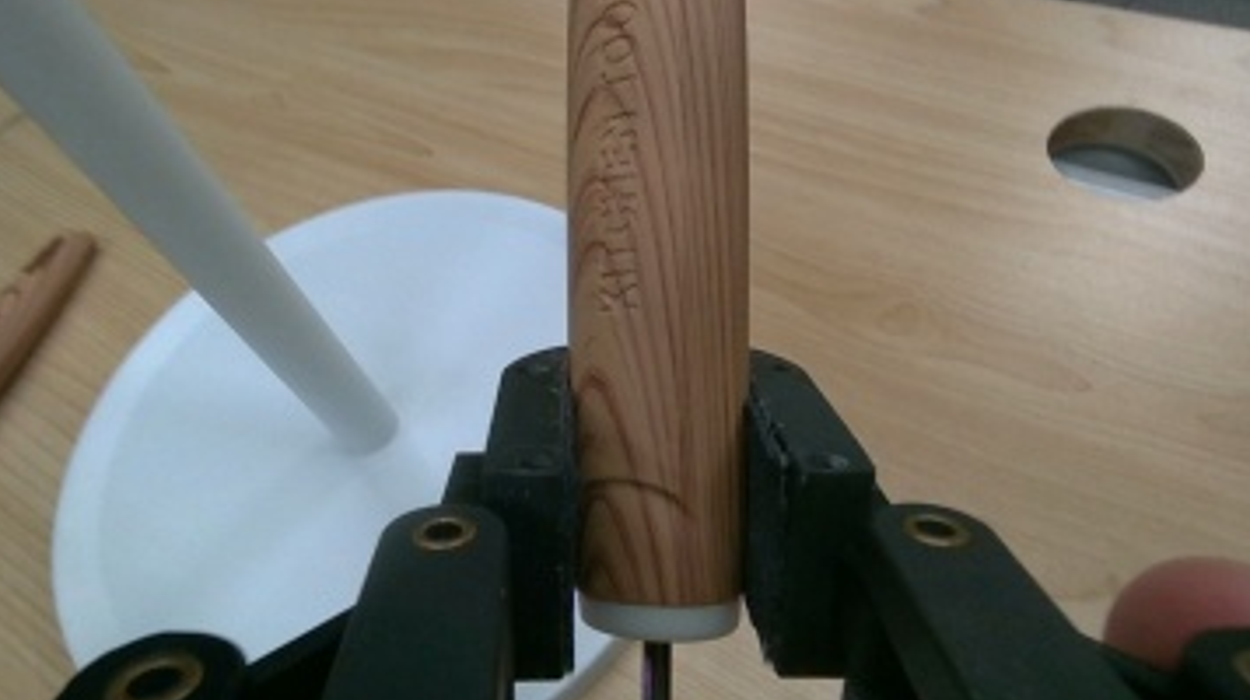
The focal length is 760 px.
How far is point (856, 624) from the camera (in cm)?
7.6
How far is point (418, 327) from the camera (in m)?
0.262
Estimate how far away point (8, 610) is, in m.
0.239
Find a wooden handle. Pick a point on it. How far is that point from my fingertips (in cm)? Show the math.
Where the fingertips would meet: pixel (663, 435), depth ~ 11.2 cm
Wooden handle: pixel (660, 138), depth ~ 9.0 cm
Forward = object depth - fingertip depth = 9.0 - 11.2 = -2.2 cm
Right of the fingertips ~ -0.2 cm
Down from the fingertips ~ -3.6 cm
Distance = sqrt(forward**2 + right**2 + down**2) = sqrt((-2.2)**2 + (-0.2)**2 + (-3.6)**2) = 4.2 cm
